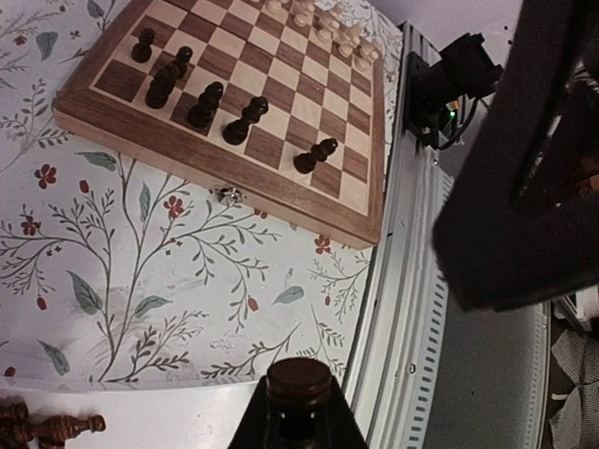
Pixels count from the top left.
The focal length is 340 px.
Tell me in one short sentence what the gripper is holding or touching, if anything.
The gripper does not appear to be holding or touching anything.
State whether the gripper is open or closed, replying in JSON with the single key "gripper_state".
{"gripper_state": "open"}
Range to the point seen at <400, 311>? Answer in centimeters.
33.3 centimetres.
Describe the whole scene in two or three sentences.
A wooden chessboard with dark and light pieces sits on a white surface patterned with red flowers and green-grey leaves. More dark wooden pieces lie at the lower left, and a perforated metal edge runs along the right side of the table. Large dark, blurry gripper parts appear at the right and bottom of the view.
